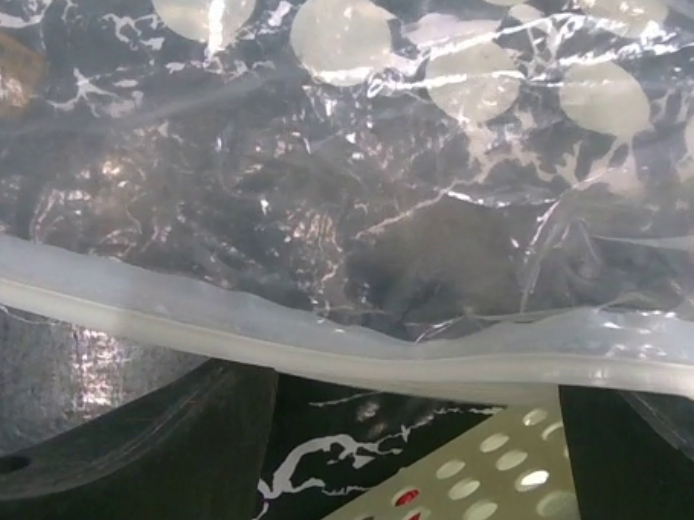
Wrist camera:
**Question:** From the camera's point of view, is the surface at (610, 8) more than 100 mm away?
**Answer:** Yes

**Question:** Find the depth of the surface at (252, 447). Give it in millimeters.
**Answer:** 131 mm

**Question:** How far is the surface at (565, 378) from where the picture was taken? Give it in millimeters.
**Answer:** 107 mm

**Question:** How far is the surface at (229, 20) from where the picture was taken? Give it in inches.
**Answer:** 7.8 in

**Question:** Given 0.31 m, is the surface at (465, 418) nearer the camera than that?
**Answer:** Yes

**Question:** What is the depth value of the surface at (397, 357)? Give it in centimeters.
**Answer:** 11.8 cm

